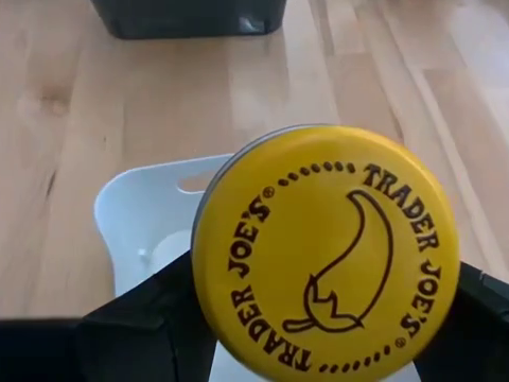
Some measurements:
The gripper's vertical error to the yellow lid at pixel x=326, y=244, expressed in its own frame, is 0.02m up.
